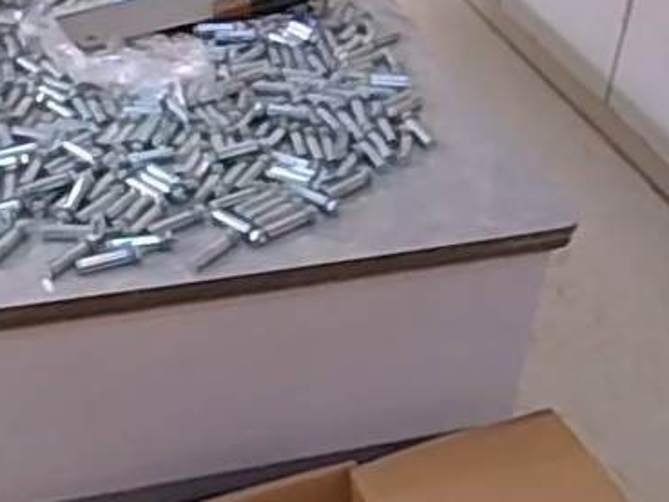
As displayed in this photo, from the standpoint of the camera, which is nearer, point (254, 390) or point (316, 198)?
point (316, 198)

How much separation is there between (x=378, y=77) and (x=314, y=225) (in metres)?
0.25

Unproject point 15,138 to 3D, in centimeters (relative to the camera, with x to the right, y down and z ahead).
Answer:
(-28.8, -10.1, 90.9)

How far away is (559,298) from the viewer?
1.52m

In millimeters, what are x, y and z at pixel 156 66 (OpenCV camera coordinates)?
(-173, -180, 984)

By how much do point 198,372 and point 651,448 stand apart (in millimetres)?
632

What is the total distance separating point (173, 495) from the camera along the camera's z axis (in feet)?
3.53

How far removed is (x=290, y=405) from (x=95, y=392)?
19.7cm

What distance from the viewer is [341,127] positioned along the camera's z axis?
3.142 feet

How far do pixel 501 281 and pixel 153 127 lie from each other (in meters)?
0.35

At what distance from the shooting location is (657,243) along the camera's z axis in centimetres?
166.5

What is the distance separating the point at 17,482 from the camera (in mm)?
1010

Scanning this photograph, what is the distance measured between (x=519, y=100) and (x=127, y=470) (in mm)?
1243

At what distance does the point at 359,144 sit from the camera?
3.076 feet

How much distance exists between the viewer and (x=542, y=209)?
0.90 m

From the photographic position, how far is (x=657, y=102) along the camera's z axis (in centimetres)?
170.0

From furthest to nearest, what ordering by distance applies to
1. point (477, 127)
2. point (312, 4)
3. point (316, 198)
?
point (312, 4), point (477, 127), point (316, 198)

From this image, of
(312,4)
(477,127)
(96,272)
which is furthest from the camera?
(312,4)

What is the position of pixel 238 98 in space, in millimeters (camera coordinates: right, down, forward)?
(-93, -148, 989)

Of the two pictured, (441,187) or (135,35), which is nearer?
(441,187)

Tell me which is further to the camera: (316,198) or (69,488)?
(69,488)

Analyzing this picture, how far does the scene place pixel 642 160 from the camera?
181.2 centimetres

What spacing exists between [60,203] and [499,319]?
0.41 m
